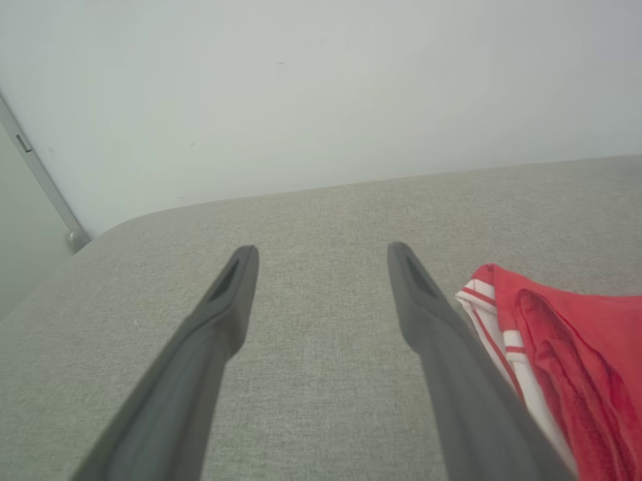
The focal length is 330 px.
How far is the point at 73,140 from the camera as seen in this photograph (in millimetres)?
681

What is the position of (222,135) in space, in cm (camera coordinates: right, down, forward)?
(-19.1, -20.7, 64.3)

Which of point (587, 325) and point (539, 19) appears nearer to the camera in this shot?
point (587, 325)

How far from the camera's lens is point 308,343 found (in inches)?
9.33

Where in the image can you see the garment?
[633,375]

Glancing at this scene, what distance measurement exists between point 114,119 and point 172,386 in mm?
739

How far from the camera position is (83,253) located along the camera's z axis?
1.462ft

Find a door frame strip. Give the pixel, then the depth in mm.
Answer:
(11, 133), 653 mm

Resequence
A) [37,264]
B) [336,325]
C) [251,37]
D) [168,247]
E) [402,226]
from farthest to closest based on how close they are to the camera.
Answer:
[37,264] > [251,37] > [168,247] > [402,226] > [336,325]

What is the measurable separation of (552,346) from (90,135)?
82.1cm

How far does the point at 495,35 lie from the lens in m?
0.50

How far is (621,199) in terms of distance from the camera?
312 mm

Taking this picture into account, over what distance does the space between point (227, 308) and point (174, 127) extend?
2.165 feet

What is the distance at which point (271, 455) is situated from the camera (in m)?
0.18

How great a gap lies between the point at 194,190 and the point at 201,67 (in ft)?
0.82

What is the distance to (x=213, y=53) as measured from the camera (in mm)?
563

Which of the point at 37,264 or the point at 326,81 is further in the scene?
the point at 37,264

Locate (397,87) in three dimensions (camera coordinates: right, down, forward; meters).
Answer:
(0.137, -0.271, 0.562)

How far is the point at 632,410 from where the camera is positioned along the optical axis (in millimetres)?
131
